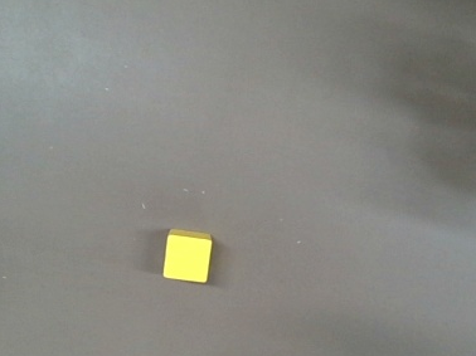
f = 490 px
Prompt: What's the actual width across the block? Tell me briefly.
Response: The block: about 4.8 centimetres.

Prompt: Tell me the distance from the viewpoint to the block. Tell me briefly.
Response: 54.7 centimetres from the camera.

